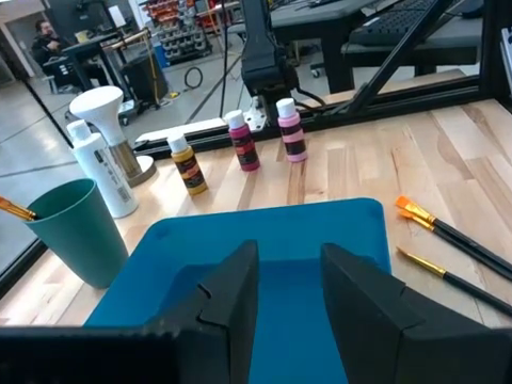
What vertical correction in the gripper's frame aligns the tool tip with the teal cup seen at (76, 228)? 105 millimeters down
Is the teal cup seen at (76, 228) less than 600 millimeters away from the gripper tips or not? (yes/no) yes
